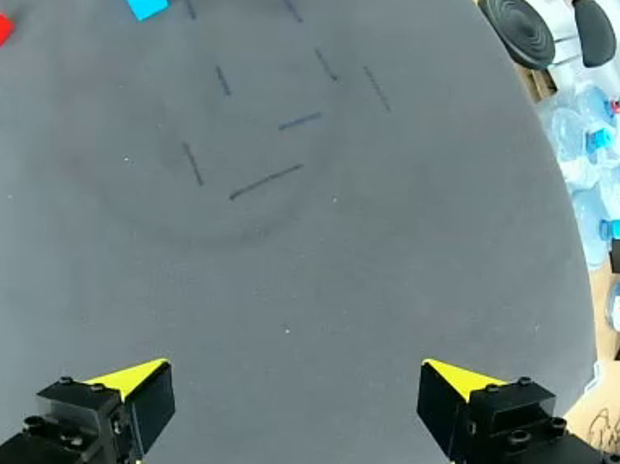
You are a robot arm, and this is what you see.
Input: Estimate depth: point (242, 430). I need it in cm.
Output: That's 23.3 cm.
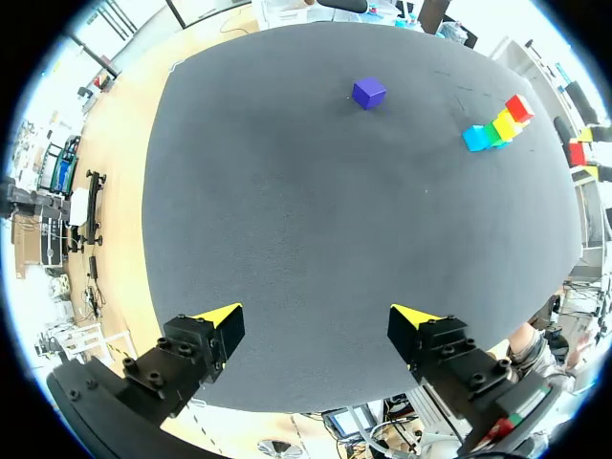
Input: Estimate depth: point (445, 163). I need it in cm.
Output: That's 21.7 cm.
